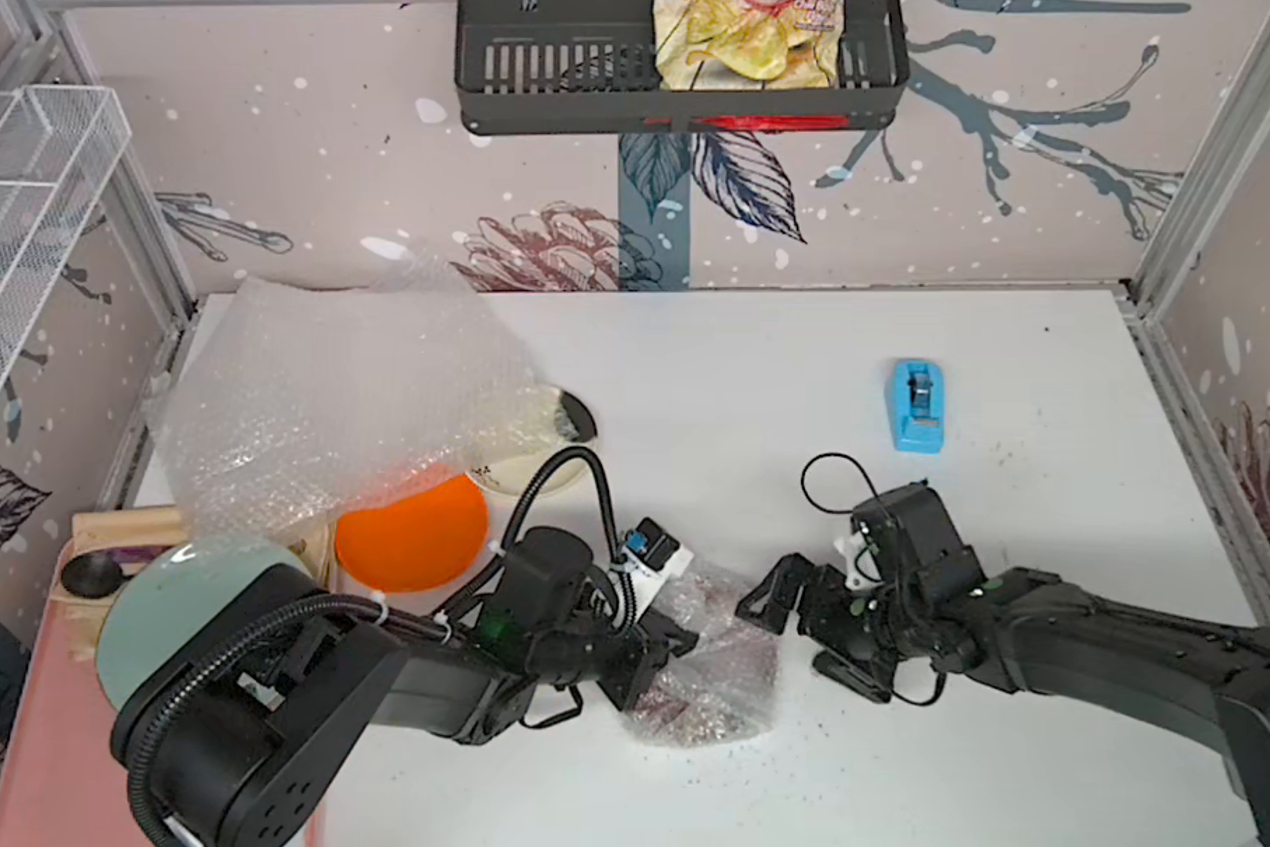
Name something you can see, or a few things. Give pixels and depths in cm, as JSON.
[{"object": "blue tape dispenser", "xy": [920, 398], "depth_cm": 108.0}]
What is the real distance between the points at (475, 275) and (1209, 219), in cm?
85.1
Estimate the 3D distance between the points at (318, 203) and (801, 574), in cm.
69.1
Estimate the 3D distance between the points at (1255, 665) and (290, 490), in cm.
79.7
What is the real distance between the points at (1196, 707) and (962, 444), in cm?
58.9
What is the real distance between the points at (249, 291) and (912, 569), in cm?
75.8
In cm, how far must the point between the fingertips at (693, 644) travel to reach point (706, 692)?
6.3
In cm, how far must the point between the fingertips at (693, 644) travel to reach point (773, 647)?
7.4
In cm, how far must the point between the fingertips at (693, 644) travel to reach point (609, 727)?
10.3
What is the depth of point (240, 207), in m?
1.18
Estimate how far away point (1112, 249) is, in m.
1.22
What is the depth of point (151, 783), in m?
0.48
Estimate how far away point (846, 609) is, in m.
0.81
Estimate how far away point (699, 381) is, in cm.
112.9
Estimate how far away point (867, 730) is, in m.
0.89
